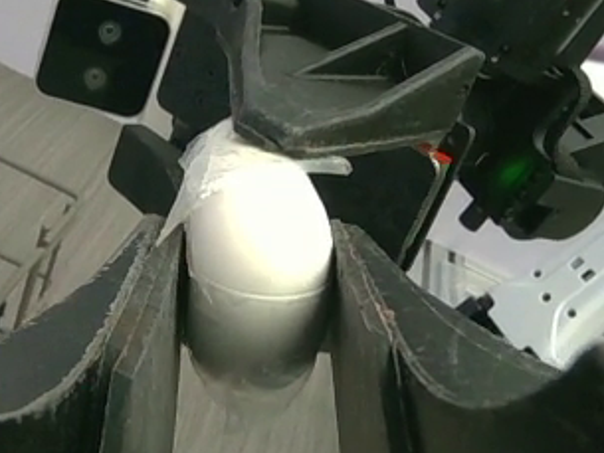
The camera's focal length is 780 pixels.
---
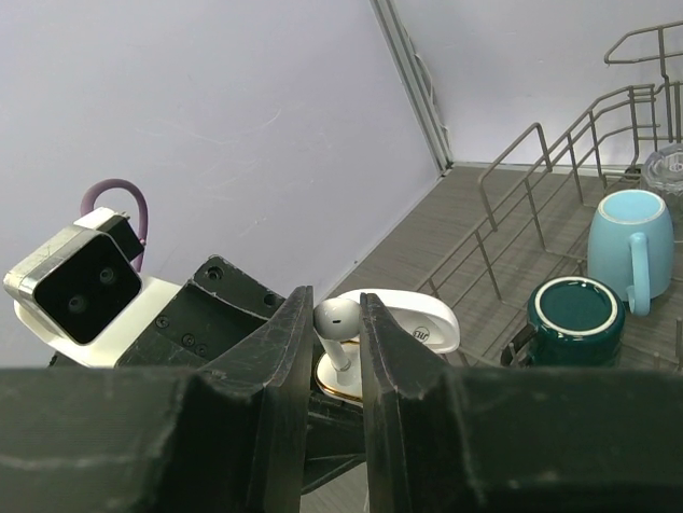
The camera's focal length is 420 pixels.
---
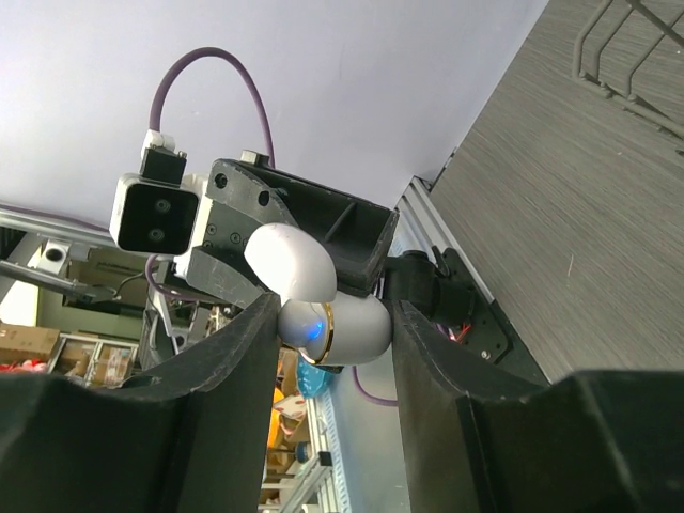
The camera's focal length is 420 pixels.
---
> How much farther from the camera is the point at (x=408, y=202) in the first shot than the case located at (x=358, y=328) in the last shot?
8.3 centimetres
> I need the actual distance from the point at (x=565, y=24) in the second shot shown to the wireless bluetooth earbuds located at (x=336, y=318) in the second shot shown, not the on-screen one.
66.1 centimetres
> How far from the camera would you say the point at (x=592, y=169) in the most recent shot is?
45.2 centimetres
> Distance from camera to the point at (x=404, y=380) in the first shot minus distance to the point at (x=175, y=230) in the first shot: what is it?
-5.8 centimetres
